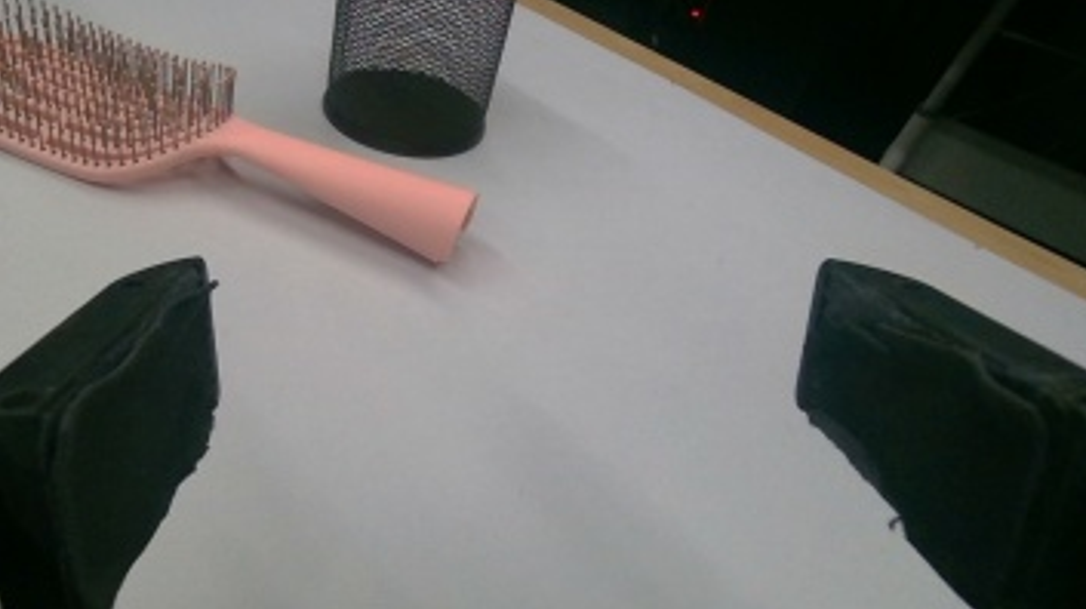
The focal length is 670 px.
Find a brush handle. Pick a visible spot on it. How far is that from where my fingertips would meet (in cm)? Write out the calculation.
Where the fingertips would meet: pixel (500, 281), depth ≈ 11.2 cm
Brush handle: pixel (413, 207), depth ≈ 24.1 cm
Forward = object depth - fingertip depth = 24.1 - 11.2 = 12.9 cm
Right of the fingertips ≈ -2.1 cm
Down from the fingertips ≈ -1.9 cm
Straight-line distance = sqrt(forward^2 + right^2 + down^2) = sqrt(12.9^2 + (-2.1)^2 + (-1.9)^2) = 13.2 cm
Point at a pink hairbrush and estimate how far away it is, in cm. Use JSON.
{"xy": [103, 109], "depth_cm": 26.4}
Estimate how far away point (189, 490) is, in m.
0.17
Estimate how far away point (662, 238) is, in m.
0.30
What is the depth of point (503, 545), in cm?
17.2
